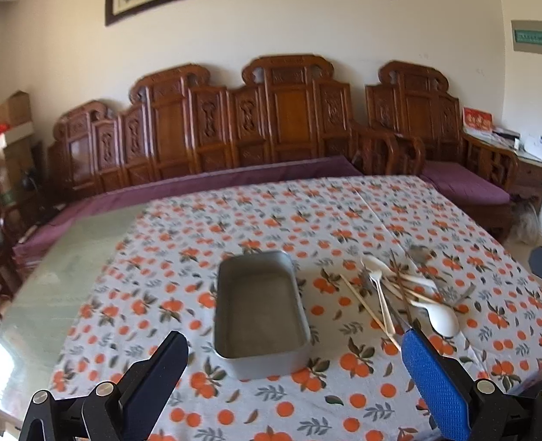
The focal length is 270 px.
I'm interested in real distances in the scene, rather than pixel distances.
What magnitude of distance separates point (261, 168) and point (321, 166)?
1.041 feet

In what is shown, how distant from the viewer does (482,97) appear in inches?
53.87

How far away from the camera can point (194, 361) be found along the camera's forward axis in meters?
0.330

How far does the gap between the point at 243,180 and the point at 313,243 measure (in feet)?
2.590

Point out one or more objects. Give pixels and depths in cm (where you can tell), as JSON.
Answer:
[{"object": "white tablecloth", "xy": [296, 421], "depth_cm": 24.2}, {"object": "carved dark-wood bench", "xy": [278, 114], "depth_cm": 143.4}, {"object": "worktop", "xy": [58, 291]}, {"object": "grey rectangular metal tin", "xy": [259, 313], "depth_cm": 40.0}]

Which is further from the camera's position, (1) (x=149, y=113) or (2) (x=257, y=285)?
(1) (x=149, y=113)

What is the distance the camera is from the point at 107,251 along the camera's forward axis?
2.076 ft

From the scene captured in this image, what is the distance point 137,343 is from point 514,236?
2.064m

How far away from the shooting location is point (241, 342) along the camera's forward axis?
35.5 centimetres

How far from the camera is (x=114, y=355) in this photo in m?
0.341

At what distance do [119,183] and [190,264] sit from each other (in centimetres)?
130.7

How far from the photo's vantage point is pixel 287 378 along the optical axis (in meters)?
0.297

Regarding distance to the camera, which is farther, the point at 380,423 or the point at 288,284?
the point at 288,284

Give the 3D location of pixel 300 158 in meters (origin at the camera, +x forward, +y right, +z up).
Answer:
(1.498, 0.163, 0.359)

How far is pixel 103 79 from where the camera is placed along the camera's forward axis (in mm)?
1320

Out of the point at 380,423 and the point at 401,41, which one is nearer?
the point at 380,423

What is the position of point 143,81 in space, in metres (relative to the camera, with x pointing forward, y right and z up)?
(1.335, -0.783, 0.869)

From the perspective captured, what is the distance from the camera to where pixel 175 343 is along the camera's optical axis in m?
0.100
